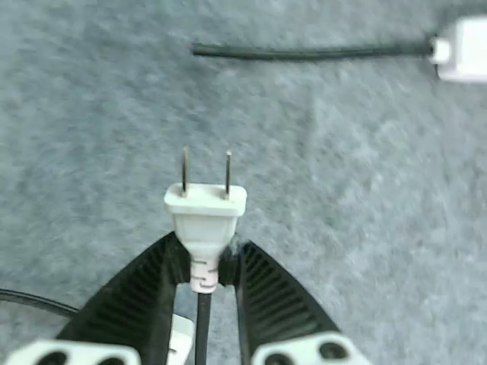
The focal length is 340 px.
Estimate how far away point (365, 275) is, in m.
0.202
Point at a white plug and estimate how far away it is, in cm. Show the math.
Position in the image: (459, 56)
Edges: (458, 20), (458, 81)
Apparent size = 81 − 20 = 61 px
Real size ≈ 3.3 cm
Depth = focal length × real size ÷ apparent size = 340 × 3.3 ÷ 61 = 18.4 cm
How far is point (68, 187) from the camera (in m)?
0.191
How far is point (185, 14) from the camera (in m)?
0.199
